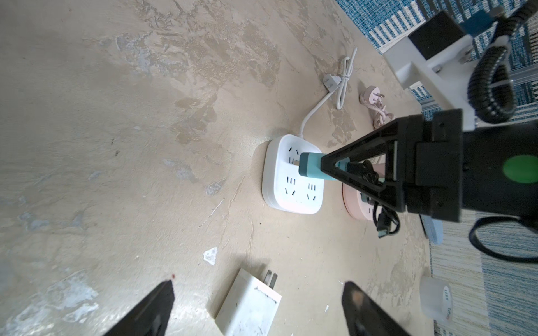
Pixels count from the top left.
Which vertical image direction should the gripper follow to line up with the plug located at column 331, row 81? Up.
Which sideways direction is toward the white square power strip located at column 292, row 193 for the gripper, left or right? Right.
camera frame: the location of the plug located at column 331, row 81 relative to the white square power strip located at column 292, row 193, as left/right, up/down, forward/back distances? Right by 3.8 inches; up by 7.3 inches; forward by 4.4 inches.
